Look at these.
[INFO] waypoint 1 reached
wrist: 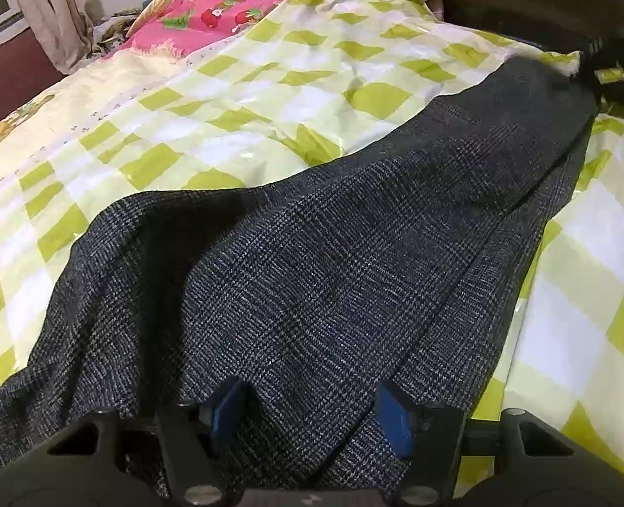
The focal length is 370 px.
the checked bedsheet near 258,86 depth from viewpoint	44 centimeters.
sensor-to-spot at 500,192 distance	21 centimeters.
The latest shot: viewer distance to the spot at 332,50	45 centimeters.
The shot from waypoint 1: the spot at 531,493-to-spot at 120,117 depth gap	43 centimeters.
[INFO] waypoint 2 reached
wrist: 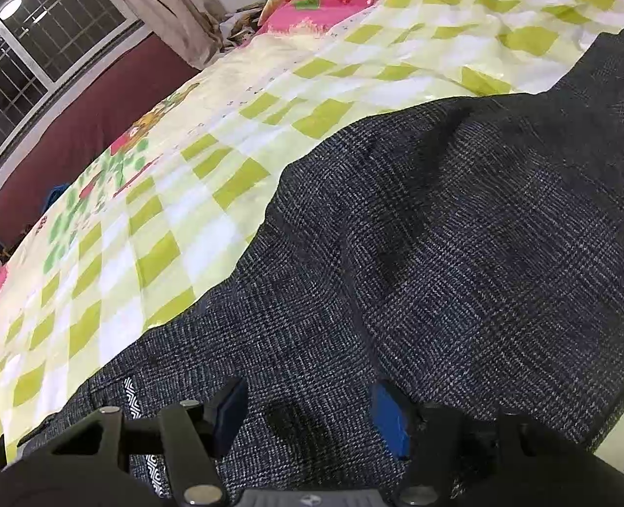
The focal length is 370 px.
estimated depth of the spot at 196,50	176 centimeters.
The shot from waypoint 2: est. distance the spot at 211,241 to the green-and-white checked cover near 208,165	17 centimeters.
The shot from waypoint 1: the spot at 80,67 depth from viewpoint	146 centimeters.
